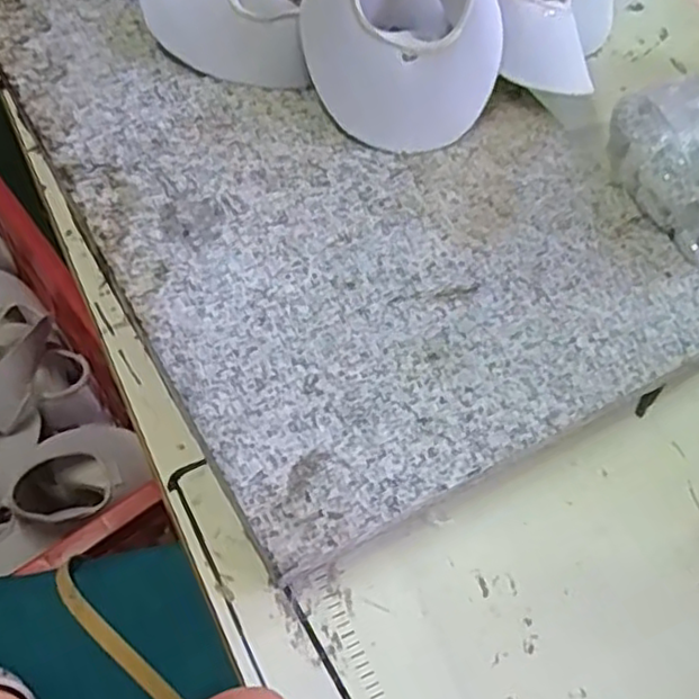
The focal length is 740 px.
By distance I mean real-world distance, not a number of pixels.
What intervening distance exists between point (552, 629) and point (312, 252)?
0.770ft

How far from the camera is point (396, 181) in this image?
45.9 centimetres

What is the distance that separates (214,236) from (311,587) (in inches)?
7.89

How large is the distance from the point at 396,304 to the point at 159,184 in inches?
6.14

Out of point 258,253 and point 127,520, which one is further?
point 127,520

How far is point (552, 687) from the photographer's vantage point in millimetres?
333

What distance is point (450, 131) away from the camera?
488 mm

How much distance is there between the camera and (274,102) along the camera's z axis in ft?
1.58

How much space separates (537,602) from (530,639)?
1.9cm

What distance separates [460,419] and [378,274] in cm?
9.7

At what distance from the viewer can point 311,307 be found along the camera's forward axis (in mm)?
403

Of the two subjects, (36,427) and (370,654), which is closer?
(370,654)

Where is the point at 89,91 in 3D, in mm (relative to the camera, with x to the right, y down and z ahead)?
(-161, -157, 471)

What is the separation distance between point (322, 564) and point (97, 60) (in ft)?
1.14

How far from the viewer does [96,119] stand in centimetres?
46.0

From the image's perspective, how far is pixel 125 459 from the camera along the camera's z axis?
79.5 cm

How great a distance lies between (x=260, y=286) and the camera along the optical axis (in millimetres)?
407

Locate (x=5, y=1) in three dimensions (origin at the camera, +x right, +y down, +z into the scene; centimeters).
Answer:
(-22.7, -22.7, 50.7)

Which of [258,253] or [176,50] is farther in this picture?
[176,50]

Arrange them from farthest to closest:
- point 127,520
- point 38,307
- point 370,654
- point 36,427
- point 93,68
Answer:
1. point 38,307
2. point 36,427
3. point 127,520
4. point 93,68
5. point 370,654

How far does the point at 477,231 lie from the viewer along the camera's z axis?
17.49 inches

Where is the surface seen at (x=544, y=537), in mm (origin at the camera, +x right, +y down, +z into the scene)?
(99, 96, 374)

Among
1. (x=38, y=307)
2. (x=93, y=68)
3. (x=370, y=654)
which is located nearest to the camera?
(x=370, y=654)
